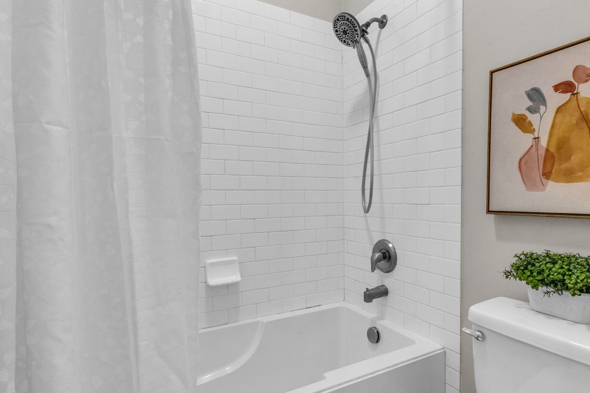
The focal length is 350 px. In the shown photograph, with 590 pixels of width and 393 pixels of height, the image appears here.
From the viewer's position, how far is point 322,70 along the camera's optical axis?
6.88 feet

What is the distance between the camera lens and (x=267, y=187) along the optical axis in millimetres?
1938

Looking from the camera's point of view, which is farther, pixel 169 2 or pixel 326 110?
pixel 326 110

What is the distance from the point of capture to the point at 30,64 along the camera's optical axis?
1.36 ft

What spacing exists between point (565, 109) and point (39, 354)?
54.3 inches

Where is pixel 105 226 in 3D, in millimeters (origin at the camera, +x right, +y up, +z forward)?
(-257, -40, 481)

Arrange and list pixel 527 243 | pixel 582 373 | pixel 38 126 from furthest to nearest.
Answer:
pixel 527 243
pixel 582 373
pixel 38 126

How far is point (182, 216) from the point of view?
0.55 m

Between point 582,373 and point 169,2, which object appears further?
point 582,373

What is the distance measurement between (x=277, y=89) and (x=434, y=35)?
841 millimetres

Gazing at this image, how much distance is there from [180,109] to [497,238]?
1.22m

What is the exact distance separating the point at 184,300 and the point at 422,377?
1266 mm

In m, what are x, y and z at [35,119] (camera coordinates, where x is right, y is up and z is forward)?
(-0.30, 0.09, 0.41)

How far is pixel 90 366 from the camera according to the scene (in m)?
0.48

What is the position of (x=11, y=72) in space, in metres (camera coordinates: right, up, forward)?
(-0.33, 0.14, 0.41)

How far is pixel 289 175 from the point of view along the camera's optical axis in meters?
2.00

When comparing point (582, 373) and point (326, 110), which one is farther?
point (326, 110)

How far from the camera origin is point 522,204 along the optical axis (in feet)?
3.86

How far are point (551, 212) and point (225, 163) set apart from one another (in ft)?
4.60

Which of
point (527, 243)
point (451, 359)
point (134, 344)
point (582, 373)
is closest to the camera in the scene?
point (134, 344)

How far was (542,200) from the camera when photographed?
3.68ft

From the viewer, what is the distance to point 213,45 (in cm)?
180

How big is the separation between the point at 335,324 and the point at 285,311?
0.31 m
